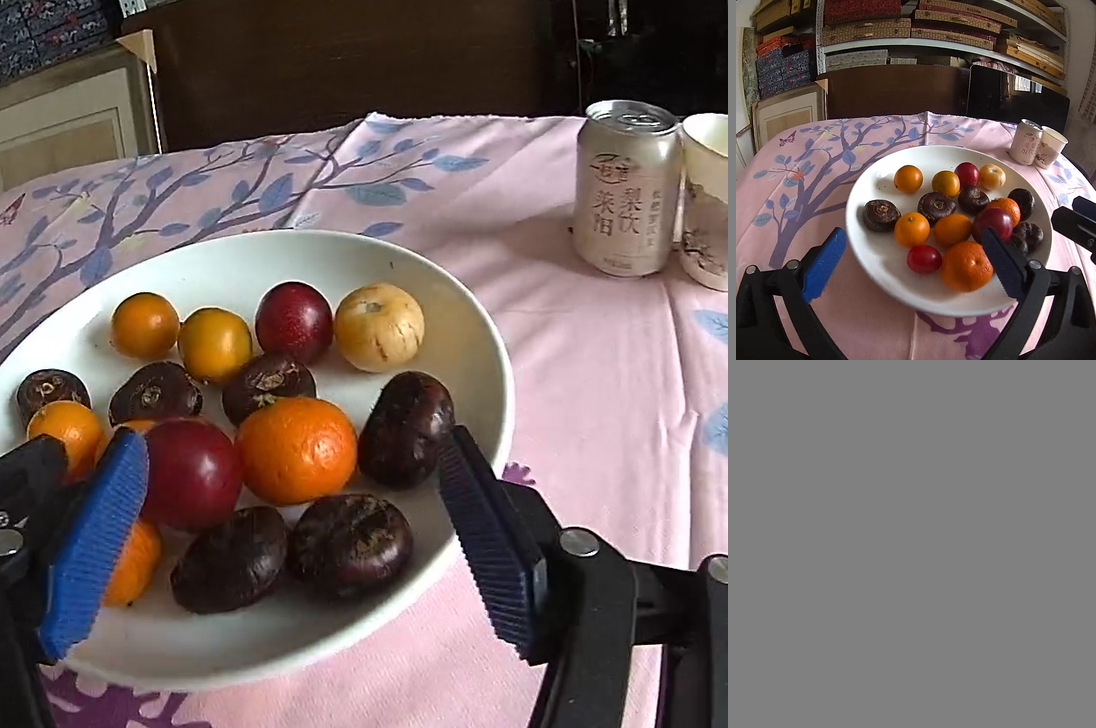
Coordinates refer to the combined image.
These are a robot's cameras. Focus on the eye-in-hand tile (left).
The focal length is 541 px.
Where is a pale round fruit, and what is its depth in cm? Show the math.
Pixel: (380, 328)
Edge pixels: (334, 328), (424, 328)
Apparent size = 424 - 334 = 90 px
Real size ≈ 4.1 cm
Depth = focal length * real size / apparent size = 541 * 4.1 / 90 = 24.6 cm
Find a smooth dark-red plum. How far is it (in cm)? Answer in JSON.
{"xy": [194, 474], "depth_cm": 16.5}
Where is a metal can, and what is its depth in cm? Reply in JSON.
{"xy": [626, 188], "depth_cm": 23.8}
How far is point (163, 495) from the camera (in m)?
0.165
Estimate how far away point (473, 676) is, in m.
0.137
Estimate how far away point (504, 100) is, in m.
0.942
